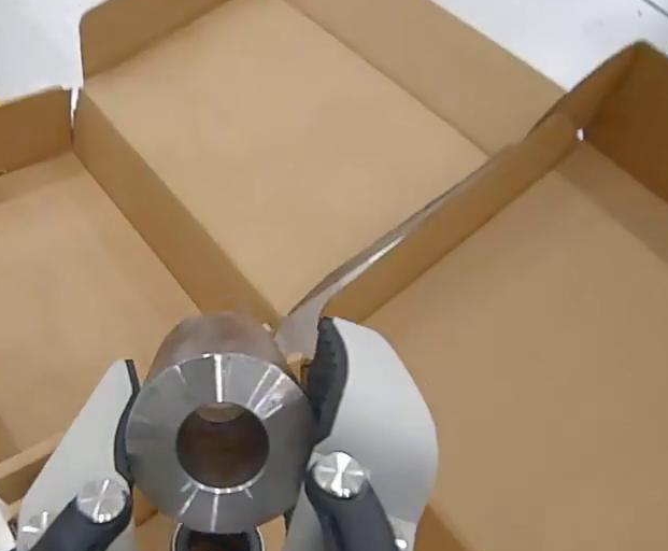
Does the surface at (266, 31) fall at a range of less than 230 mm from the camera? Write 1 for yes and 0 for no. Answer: 0
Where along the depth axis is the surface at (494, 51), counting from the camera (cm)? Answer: 43.3 cm
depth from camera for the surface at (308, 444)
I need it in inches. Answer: 3.9 in
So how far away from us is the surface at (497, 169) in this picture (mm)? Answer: 302 mm
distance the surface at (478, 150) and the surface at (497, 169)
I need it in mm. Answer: 138 mm
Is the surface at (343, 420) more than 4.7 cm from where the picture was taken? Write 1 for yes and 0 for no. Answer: 1
